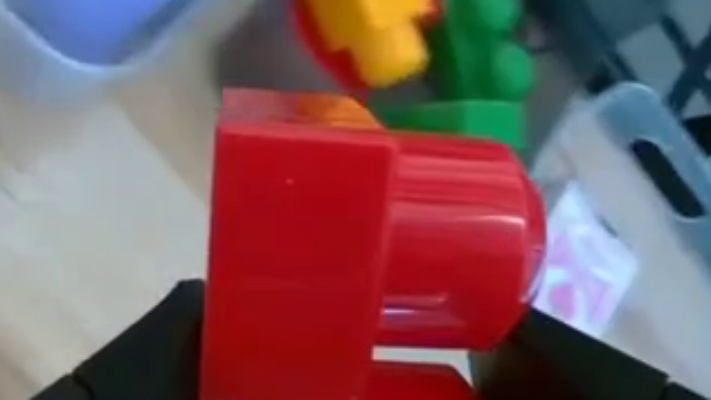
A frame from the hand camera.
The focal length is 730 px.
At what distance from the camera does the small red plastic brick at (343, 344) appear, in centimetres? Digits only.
7.9
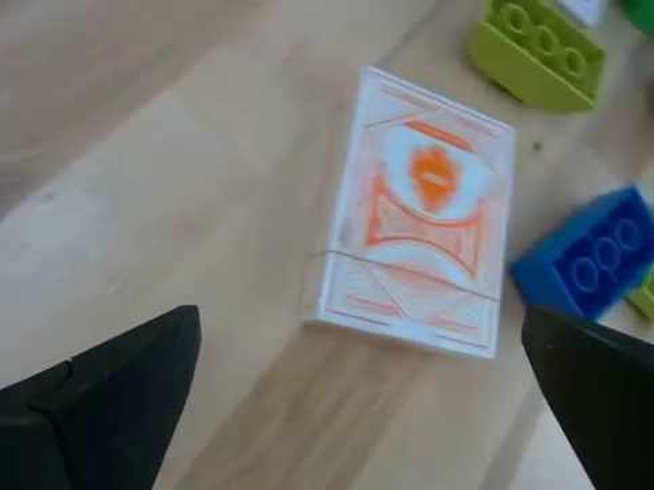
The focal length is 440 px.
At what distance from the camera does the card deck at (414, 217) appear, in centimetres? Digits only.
15.0
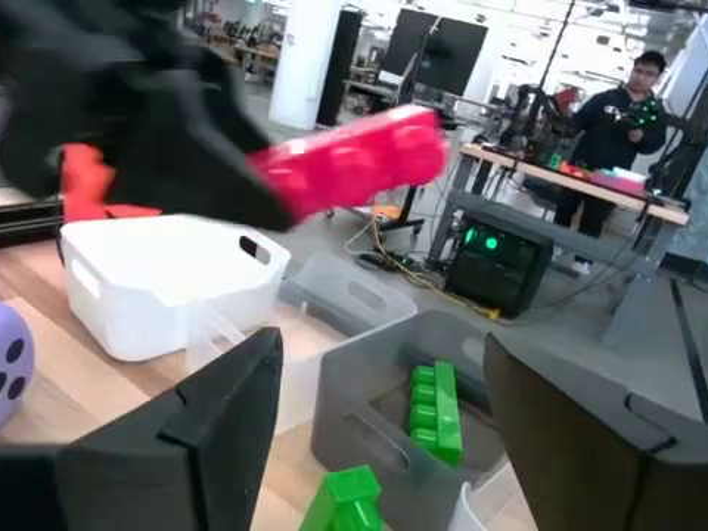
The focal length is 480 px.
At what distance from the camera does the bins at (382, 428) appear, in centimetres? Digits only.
31.8
